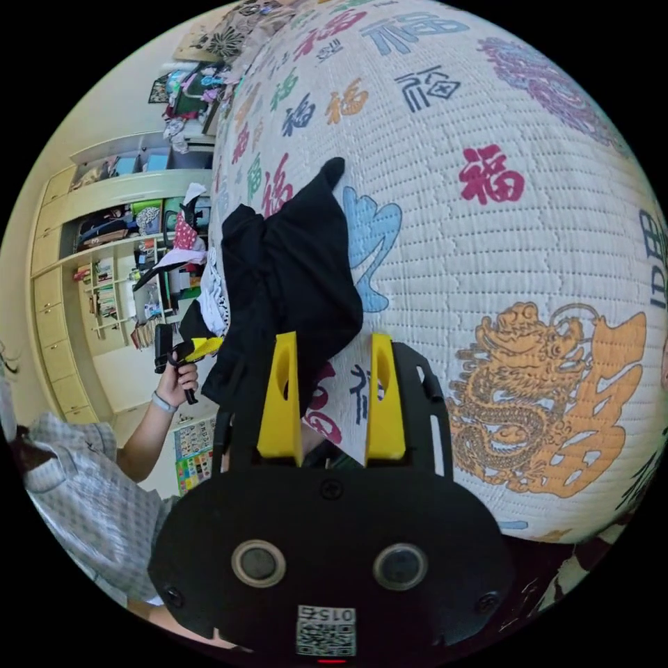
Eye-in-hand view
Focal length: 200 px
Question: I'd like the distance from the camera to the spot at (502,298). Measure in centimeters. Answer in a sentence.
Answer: Along the camera's viewing axis, the spot at (502,298) is 8.4 centimeters out.

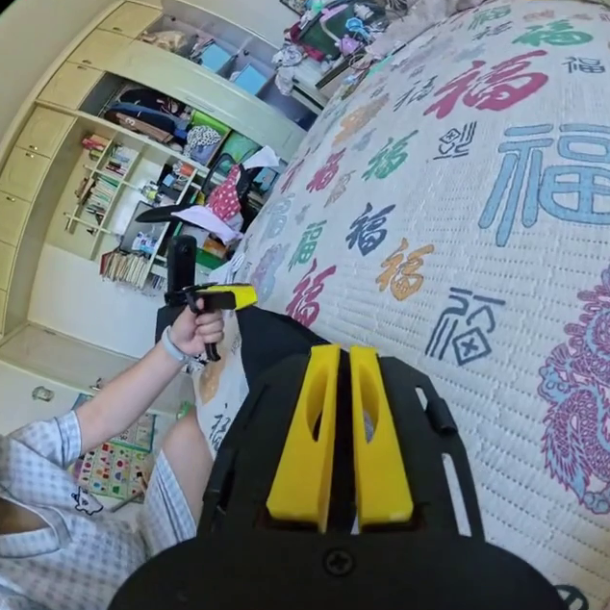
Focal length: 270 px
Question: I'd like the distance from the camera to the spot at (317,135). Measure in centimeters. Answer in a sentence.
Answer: Along the camera's viewing axis, the spot at (317,135) is 88.7 centimeters out.

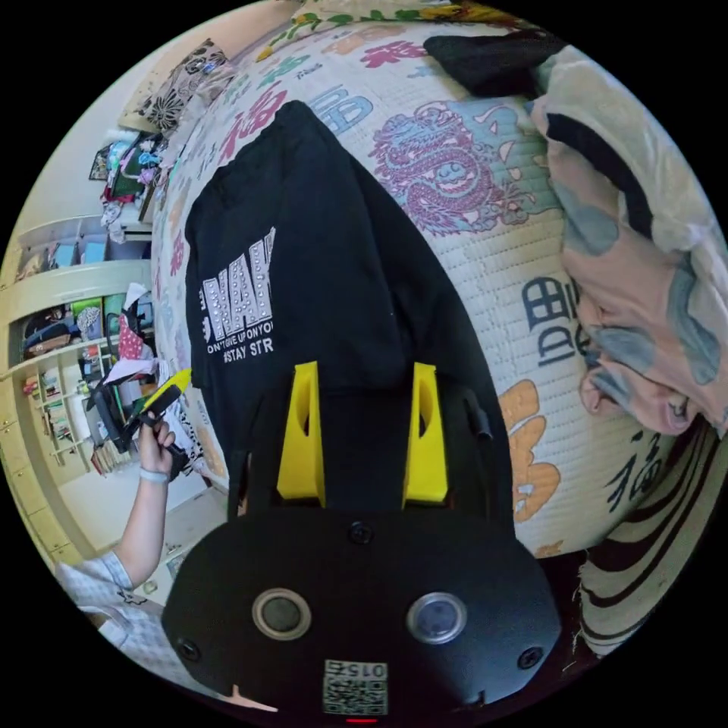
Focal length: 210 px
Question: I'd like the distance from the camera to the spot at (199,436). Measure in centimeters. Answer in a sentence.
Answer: Along the camera's viewing axis, the spot at (199,436) is 49.6 centimeters out.

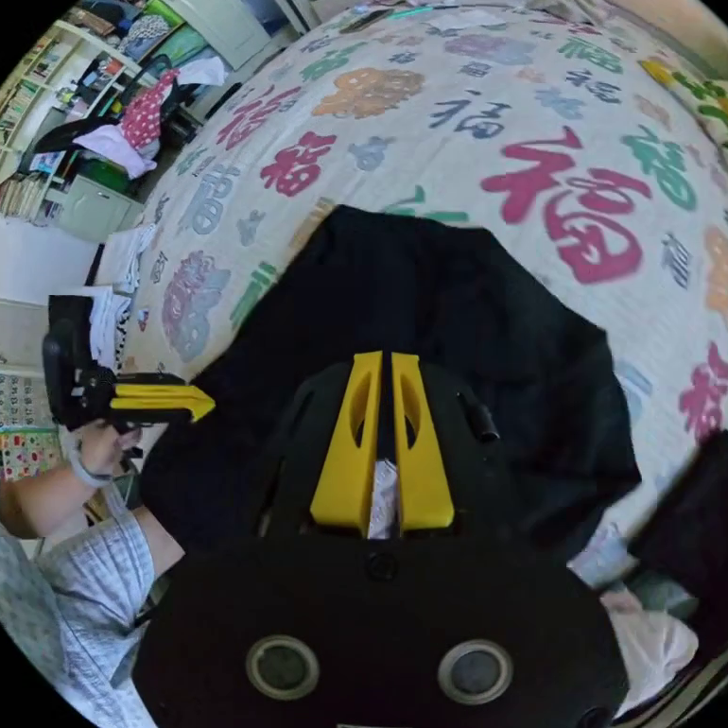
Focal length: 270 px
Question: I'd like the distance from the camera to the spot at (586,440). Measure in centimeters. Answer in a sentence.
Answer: Along the camera's viewing axis, the spot at (586,440) is 16.6 centimeters out.

